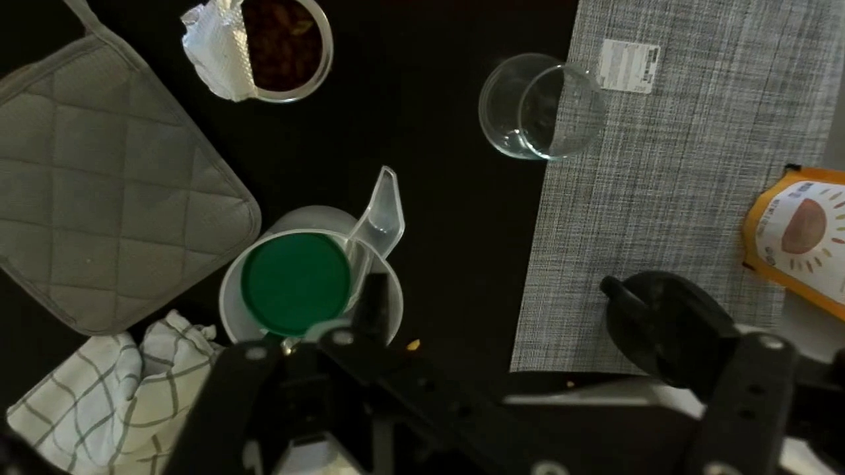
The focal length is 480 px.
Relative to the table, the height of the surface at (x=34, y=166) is 17 mm.
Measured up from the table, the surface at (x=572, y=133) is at 0 mm.
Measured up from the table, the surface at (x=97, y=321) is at 19 mm.
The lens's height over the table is 463 mm.
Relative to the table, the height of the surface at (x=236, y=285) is 99 mm.
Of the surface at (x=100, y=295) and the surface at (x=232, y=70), the surface at (x=100, y=295) is lower.
